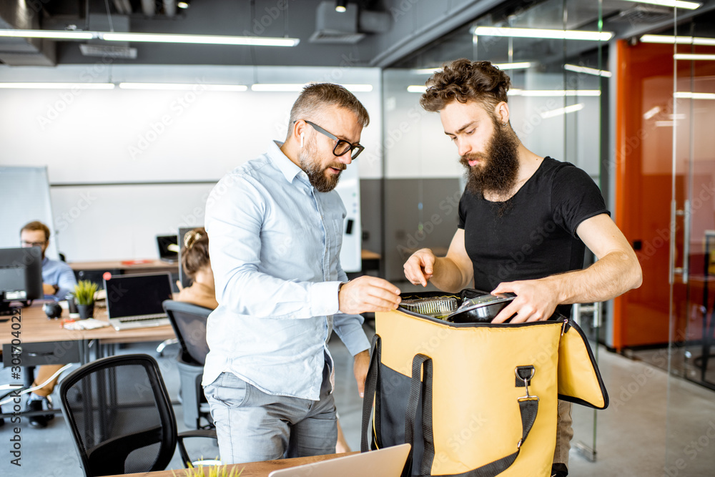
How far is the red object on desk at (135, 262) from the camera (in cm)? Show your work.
Edges: (121, 263), (154, 261)
True size: about 41.2 cm
Size in the image = sqrt((154 - 121)^2 + (263 - 261)^2) = 33 px
Focal length: about 550 px
Distance = focal length * true size / size in the image = 550 * 41.2 / 33 = 686.7 cm
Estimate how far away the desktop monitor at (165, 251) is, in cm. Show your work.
Edges: (168, 235), (167, 261)
True size: about 29.2 cm
Size in the image = sqrt((168 - 167)^2 + (261 - 235)^2) = 26 px
Distance = focal length * true size / size in the image = 550 * 29.2 / 26 = 617.7 cm
